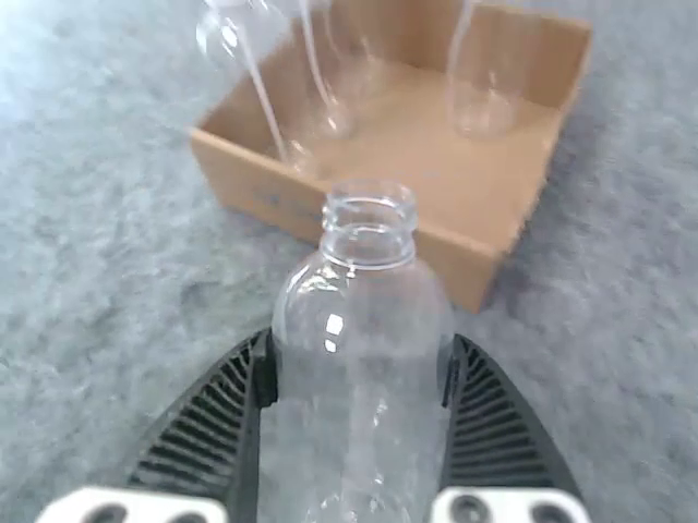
Pick the farther one: the open bottle seen at [360, 328] or the cardboard box seen at [253, 181].
(A) the cardboard box
(B) the open bottle

(A) the cardboard box

Estimate how far from the lens the surface at [218, 351] is.
(A) 6.2 centimeters
(B) 12.3 centimeters
(C) 3.1 centimeters
(D) 24.5 centimeters

(D) 24.5 centimeters

Tell me the distance between the camera and the surface at [193, 21].
(A) 73.4 centimeters
(B) 42.2 centimeters

(B) 42.2 centimeters

Can you tell how much farther the camera is from the surface at [24, 444] than from the surface at [369, 390]?
(A) 14.6 centimeters
(B) 20.5 centimeters
(C) 28.7 centimeters
(D) 10.4 centimeters

(D) 10.4 centimeters

Say the depth of the surface at [457, 268].
(A) 22.7 centimeters
(B) 10.6 centimeters

(A) 22.7 centimeters

